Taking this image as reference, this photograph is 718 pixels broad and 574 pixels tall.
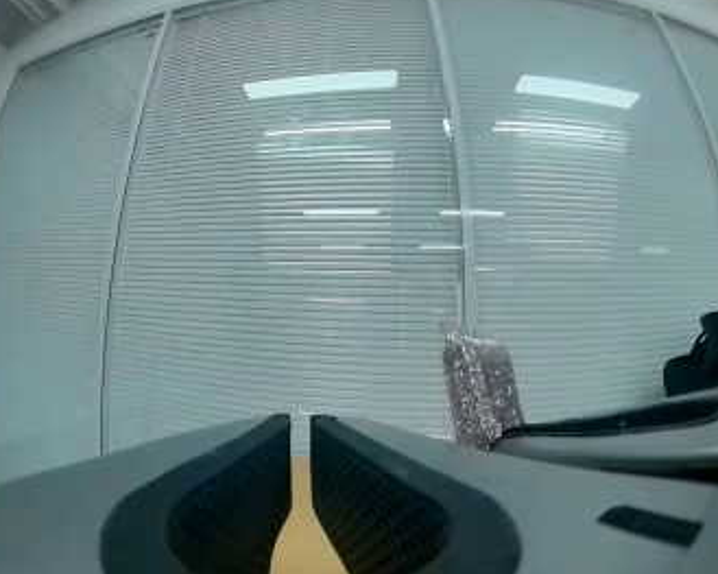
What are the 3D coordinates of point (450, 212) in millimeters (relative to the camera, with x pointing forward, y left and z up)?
(869, -247, 194)

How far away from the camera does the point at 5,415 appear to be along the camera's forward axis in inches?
31.08

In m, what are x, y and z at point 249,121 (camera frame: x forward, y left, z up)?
(0.903, 0.324, 0.518)

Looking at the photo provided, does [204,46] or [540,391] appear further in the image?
[204,46]

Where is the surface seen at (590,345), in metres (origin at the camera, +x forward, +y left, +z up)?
(0.828, -0.623, -0.162)

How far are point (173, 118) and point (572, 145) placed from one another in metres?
1.276

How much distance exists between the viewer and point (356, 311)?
847 mm

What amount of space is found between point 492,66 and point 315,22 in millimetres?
616

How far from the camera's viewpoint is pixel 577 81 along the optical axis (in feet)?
2.990

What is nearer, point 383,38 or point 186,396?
point 186,396

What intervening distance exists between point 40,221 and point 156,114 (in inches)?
24.70

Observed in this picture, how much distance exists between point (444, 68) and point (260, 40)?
2.088ft

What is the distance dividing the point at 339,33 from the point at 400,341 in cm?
100.7

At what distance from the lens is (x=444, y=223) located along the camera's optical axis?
2.842 feet

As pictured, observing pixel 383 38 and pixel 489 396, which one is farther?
pixel 383 38

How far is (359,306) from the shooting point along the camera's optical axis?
848 millimetres

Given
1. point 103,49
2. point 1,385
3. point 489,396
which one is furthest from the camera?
point 103,49

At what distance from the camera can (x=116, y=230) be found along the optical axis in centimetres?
85.7

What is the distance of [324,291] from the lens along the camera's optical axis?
851 millimetres

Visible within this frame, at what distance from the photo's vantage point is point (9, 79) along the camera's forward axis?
37.00 inches

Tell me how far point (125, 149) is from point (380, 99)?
88.2 centimetres

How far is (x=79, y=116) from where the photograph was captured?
0.918m

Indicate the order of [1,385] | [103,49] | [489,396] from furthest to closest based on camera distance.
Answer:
[103,49] > [1,385] > [489,396]
